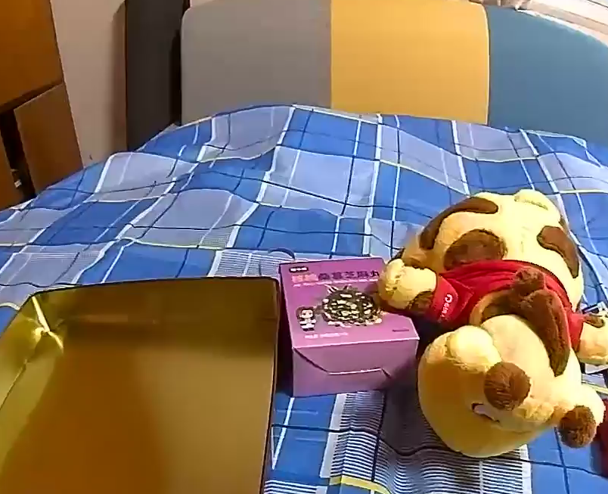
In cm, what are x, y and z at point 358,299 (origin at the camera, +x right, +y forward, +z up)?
(4.6, 39.5, -4.4)

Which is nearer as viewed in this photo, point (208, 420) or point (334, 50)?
point (208, 420)

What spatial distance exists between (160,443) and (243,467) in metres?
0.074

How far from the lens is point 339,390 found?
0.374m

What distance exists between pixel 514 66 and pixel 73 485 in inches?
46.76

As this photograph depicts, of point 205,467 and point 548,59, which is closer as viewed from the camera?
point 205,467

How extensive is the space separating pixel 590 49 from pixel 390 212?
83.8 centimetres

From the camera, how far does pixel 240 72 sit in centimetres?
110.5

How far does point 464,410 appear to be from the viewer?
28.4 cm

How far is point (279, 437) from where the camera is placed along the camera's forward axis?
33.8 cm

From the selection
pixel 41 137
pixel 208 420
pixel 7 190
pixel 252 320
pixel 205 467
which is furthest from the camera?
pixel 41 137

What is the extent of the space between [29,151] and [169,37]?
514 mm

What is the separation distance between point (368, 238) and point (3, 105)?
1.098m

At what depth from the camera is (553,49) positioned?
98.9cm

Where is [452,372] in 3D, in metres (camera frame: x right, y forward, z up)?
(0.099, 0.288, -0.078)

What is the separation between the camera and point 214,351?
431mm

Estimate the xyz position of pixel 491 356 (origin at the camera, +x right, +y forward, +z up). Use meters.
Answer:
(0.112, 0.255, -0.059)

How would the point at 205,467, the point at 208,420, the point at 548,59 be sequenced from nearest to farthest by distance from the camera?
the point at 205,467, the point at 208,420, the point at 548,59

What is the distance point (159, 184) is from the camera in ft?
2.619

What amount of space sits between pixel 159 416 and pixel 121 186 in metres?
0.575

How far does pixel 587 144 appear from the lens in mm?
985

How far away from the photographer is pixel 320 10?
3.430 feet

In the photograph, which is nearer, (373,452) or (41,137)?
(373,452)
